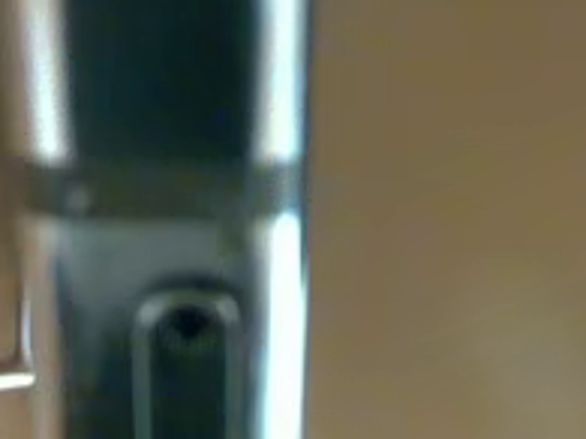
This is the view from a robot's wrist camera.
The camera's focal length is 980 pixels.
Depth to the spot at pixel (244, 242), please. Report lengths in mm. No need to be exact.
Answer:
It's 51 mm away.
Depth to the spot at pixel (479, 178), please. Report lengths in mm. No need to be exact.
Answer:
It's 861 mm away.
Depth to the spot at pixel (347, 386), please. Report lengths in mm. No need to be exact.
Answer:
It's 860 mm away.
